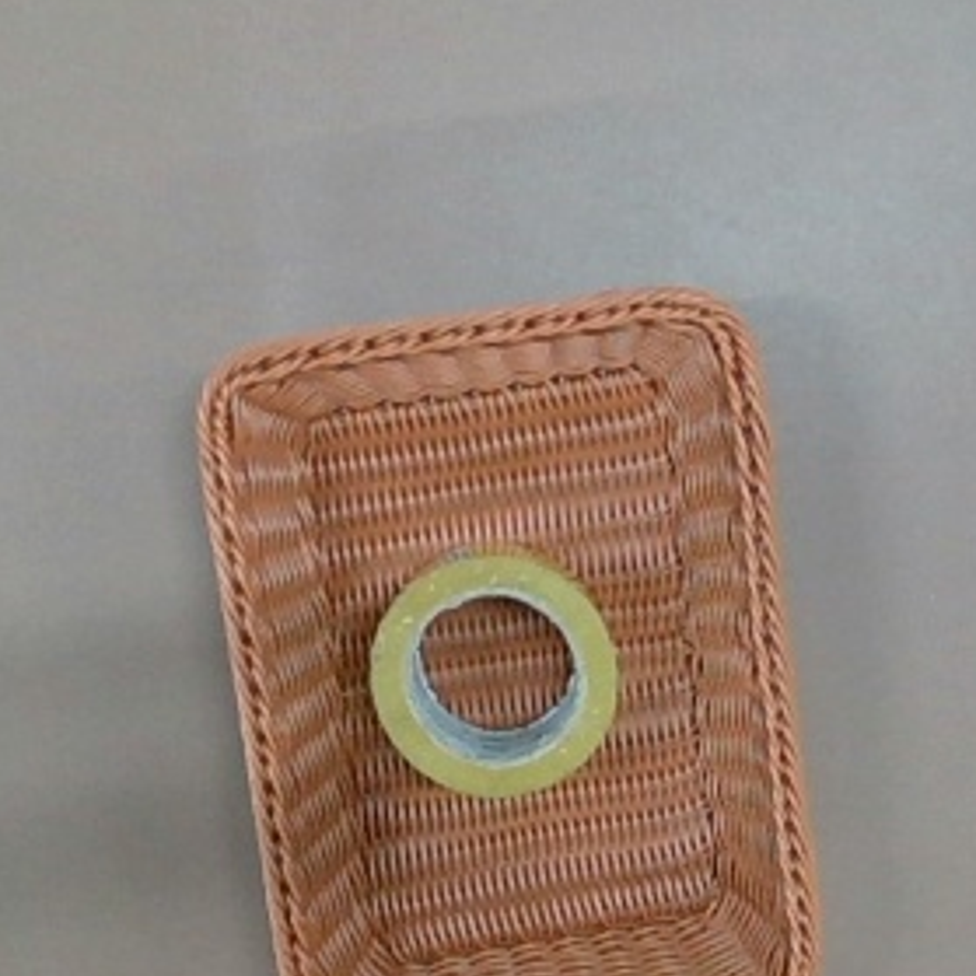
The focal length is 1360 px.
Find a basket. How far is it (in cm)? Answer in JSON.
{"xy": [627, 907], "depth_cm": 67.2}
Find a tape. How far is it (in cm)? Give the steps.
Position in the image: (456, 750)
Opposite edges: (372, 675), (617, 675)
Size in the image = 617 - 372 = 245 px
Actual size ~ 11.1 cm
Depth = focal length * actual size / size in the image = 1360 * 11.1 / 245 = 61.6 cm
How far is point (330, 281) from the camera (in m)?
0.639
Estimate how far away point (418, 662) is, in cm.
63.8
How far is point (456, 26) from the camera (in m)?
0.625
